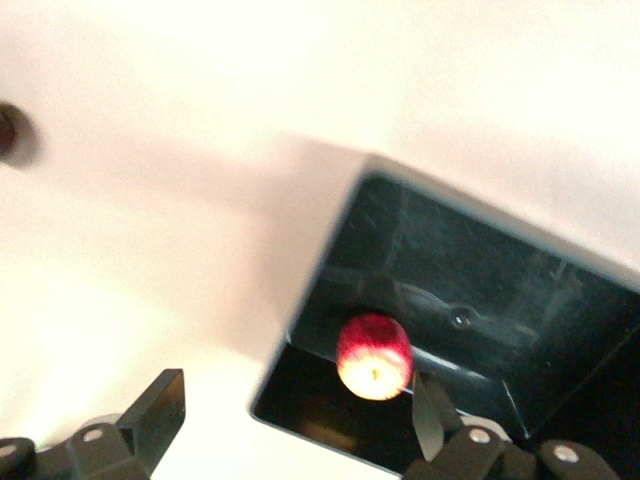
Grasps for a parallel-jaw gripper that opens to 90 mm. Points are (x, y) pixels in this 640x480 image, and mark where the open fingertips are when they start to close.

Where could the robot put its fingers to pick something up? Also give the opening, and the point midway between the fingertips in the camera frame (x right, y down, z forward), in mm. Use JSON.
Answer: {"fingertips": [[327, 349], [419, 353]], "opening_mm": 87, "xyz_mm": [47, 102, 367]}

